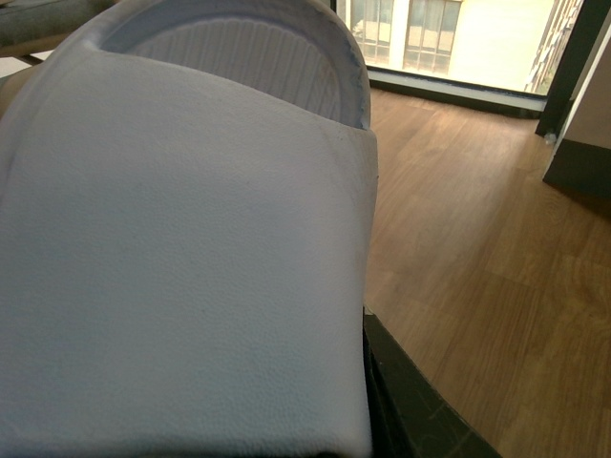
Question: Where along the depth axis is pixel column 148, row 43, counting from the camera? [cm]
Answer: About 8.3 cm.

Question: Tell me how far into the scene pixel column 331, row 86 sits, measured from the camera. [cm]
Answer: That's 8.9 cm.

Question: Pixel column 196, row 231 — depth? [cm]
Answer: Depth: 6.4 cm.

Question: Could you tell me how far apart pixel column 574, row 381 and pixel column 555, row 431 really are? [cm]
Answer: I get 8.5 cm.

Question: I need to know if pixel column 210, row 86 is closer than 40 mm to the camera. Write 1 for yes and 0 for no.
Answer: 0

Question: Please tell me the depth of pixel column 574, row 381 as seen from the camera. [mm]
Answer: The depth is 519 mm.

